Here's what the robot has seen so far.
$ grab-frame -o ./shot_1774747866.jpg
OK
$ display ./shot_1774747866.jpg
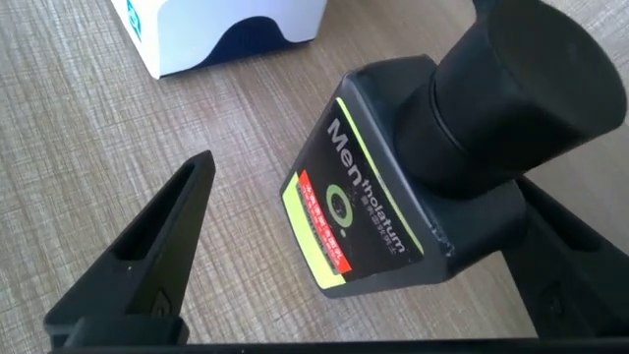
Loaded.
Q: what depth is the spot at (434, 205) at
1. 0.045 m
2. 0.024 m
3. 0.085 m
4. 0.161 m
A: 3. 0.085 m
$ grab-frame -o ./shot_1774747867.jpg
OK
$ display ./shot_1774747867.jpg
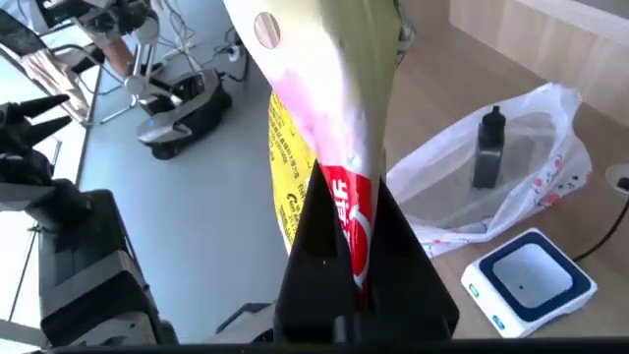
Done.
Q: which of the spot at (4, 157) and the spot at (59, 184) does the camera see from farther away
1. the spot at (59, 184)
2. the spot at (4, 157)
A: 1. the spot at (59, 184)
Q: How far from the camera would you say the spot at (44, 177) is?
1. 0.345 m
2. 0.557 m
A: 2. 0.557 m
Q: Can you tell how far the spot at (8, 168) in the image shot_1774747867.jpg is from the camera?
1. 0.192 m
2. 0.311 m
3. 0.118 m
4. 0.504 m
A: 4. 0.504 m
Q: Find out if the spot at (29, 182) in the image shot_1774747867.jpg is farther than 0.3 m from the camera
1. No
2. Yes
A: 2. Yes
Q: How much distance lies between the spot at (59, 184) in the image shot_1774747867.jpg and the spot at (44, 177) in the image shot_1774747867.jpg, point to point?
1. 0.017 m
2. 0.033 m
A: 2. 0.033 m
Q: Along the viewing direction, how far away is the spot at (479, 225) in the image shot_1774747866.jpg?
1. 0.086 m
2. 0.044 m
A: 1. 0.086 m
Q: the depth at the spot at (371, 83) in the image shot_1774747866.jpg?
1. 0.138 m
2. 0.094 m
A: 2. 0.094 m
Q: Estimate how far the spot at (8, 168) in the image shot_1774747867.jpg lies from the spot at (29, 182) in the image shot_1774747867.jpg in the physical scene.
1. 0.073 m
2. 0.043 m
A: 2. 0.043 m
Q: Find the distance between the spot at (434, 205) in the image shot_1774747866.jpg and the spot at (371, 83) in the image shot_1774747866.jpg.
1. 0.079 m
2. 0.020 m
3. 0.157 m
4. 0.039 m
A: 4. 0.039 m
